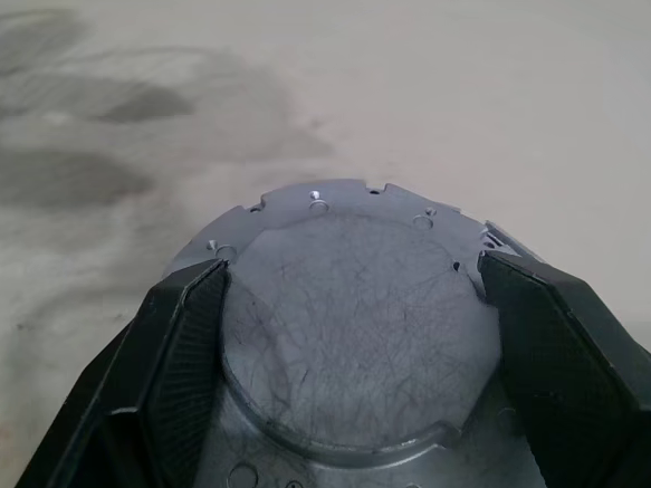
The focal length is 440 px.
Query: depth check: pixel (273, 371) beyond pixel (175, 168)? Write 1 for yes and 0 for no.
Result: 0
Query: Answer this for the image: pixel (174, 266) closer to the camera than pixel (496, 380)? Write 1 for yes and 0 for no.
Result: 0
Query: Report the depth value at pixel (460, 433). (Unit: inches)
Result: Approx. 3.1 inches
